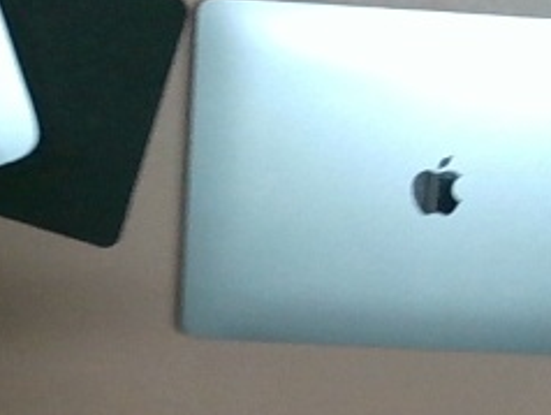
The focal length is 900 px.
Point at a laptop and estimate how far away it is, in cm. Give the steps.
Pixel: (415, 179)
Endpoints: (424, 345), (443, 12)
Apparent size = √((443 − 424)² + (345 − 12)²) = 334 px
Real size ≈ 20.9 cm
Distance = focal length × real size ÷ apparent size = 900 × 20.9 ÷ 334 = 56.3 cm
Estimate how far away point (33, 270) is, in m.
0.563
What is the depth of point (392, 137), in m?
0.551
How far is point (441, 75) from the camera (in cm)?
54.7
